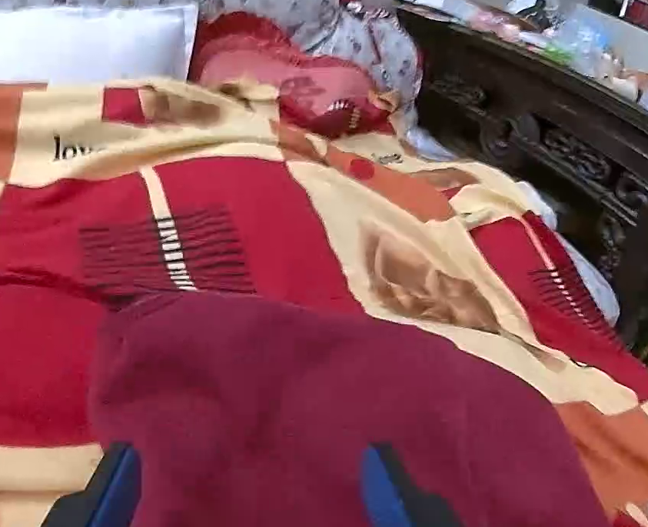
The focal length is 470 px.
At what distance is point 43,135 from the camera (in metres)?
0.379

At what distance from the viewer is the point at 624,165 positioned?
0.806 metres

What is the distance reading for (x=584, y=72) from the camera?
88.1cm

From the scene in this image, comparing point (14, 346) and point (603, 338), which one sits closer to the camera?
point (14, 346)

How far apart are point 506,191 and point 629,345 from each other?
511 millimetres

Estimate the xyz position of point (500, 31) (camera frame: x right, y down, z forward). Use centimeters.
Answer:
(48.2, -62.0, 108.7)

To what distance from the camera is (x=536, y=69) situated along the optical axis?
94.4cm

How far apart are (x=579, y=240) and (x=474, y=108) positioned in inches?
16.46

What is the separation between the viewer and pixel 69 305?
0.221 meters

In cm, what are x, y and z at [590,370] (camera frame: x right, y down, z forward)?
(26.1, 9.2, 39.7)

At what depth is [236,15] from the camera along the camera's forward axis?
79.0 centimetres

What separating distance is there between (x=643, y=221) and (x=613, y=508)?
2.383 ft

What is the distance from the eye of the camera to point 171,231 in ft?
1.077

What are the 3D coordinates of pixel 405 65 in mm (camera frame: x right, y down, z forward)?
(198, -458, 1022)

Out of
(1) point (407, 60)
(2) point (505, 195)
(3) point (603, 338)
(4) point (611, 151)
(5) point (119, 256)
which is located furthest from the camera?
(1) point (407, 60)

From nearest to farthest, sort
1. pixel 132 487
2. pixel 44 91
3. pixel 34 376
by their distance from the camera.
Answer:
pixel 132 487, pixel 34 376, pixel 44 91

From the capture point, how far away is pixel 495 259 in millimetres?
527

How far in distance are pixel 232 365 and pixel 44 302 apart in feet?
0.392

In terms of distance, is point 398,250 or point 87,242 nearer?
point 87,242

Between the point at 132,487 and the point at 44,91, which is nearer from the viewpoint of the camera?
the point at 132,487

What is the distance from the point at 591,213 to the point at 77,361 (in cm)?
102.1

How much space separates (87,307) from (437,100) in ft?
3.898

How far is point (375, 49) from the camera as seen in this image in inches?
38.42
